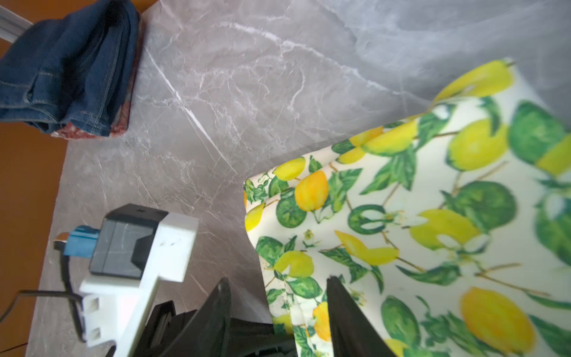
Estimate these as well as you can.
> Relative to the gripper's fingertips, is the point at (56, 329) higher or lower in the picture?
lower
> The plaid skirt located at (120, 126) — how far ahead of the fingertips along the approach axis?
26.8 cm
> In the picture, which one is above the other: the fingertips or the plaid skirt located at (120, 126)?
the plaid skirt located at (120, 126)
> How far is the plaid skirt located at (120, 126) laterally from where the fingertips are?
left: 25.6 cm
